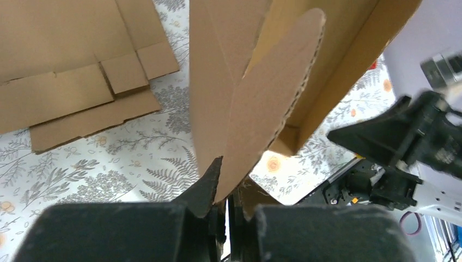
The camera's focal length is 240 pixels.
**Question:** How far does the box located at (85, 49) sit from the gripper fingertips? Use a full sentence.
**Answer:** The box located at (85, 49) is located 33.8 cm from the end effector's fingertips.

